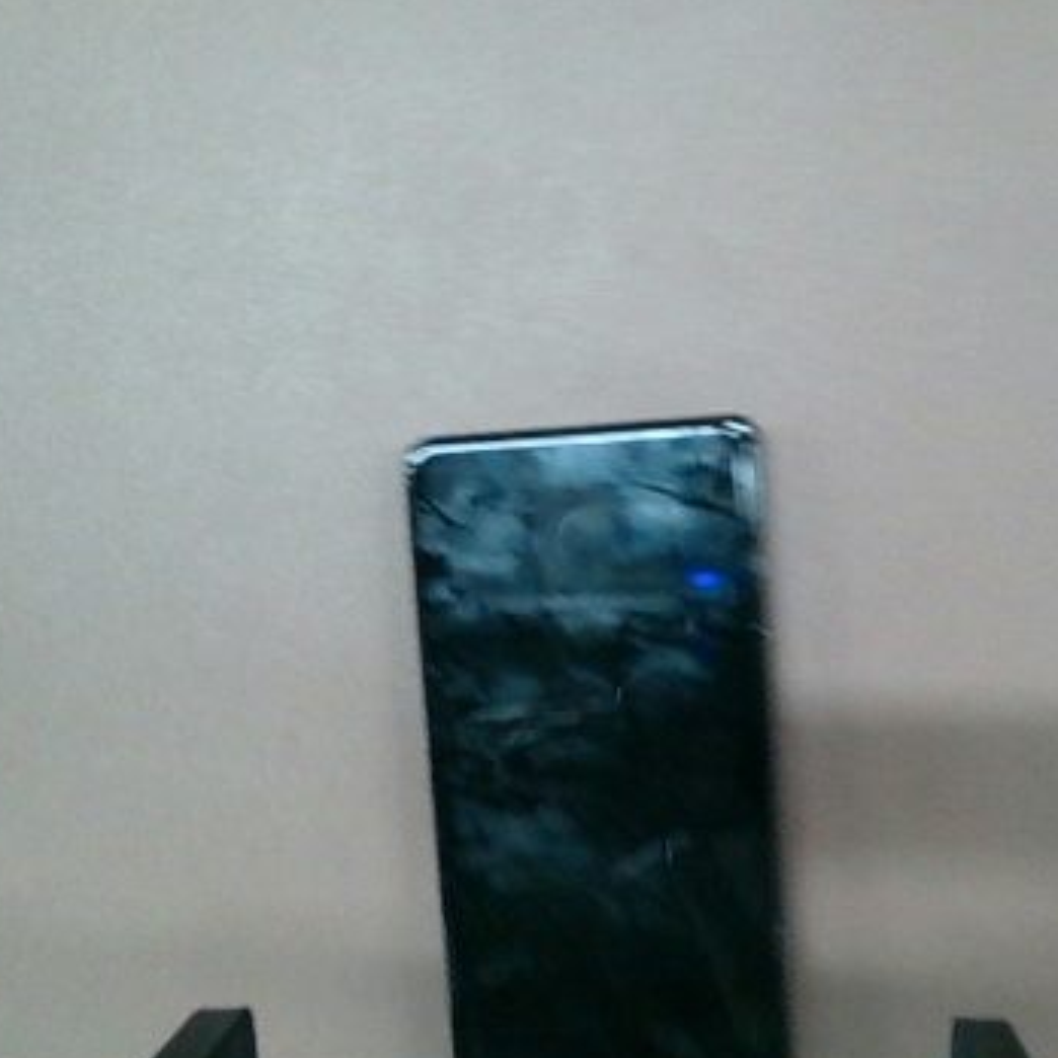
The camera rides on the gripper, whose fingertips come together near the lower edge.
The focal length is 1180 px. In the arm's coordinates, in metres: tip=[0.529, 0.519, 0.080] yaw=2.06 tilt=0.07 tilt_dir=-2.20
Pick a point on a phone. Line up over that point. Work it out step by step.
Phone: at (606, 795)
Spot straight below the gripper: (644, 903)
Gap right in the image: about -0.007 m
Gap up in the image: about 0.022 m
Image right, in the arm's axes = (cos(yaw), sin(yaw)) = (cos(2.06), sin(2.06)) = (-0.470, 0.883)
Image up, in the arm's axes = (-sin(yaw), cos(yaw)) = (-0.883, -0.470)
Move = gap right * image right + gap up * image up = -0.007 * (-0.470, 0.883) + 0.022 * (-0.883, -0.470) = (-0.016, -0.017) m
New position = tip + move = (0.529, 0.519) + (-0.016, -0.017) = (0.513, 0.502) m
Distance to move = sqrt((-0.016)^2 + (-0.017)^2) = 0.023 m
Lined up already (within 0.02 m)? 0.023 >= 0.02, so no
